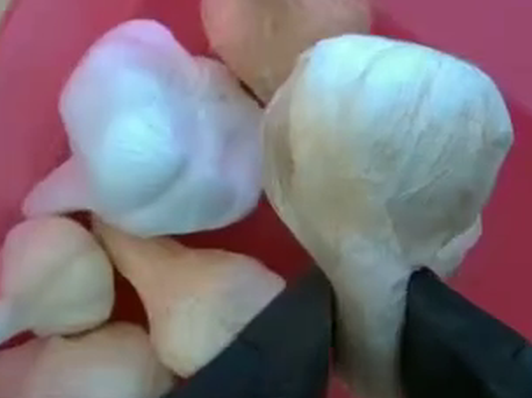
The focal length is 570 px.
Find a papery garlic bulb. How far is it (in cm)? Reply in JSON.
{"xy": [53, 265], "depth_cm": 15.5}
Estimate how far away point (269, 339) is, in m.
0.07
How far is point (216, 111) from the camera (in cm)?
14.7
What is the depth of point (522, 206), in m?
0.21
